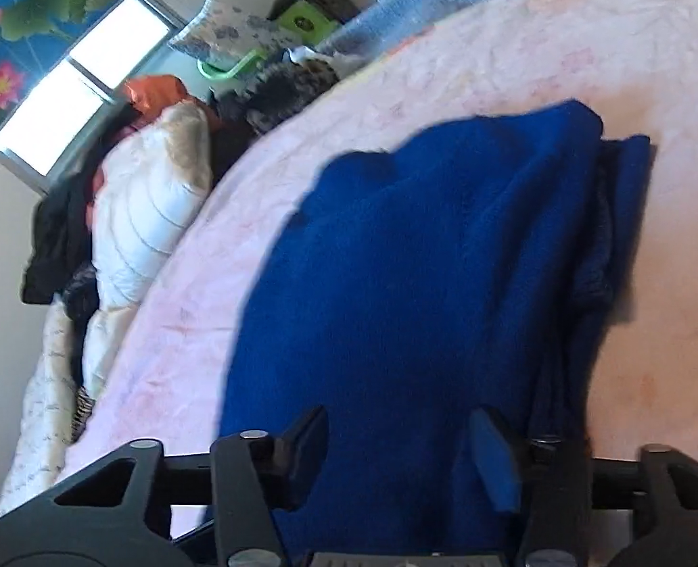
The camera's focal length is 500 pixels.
Looking through the camera, the spot at pixel 633,55 is about 23.1 centimeters away.
In the comparison between the spot at pixel 694,342 and the spot at pixel 102,101, the closer to the camera is the spot at pixel 694,342.
Measured from the camera, the spot at pixel 603,110 is 22.7 centimeters away.
Of the spot at pixel 40,139 and the spot at pixel 600,276, the camera is farther from the spot at pixel 40,139.
From the viewpoint of this photo, the spot at pixel 182,286 is 58.0 centimeters away.
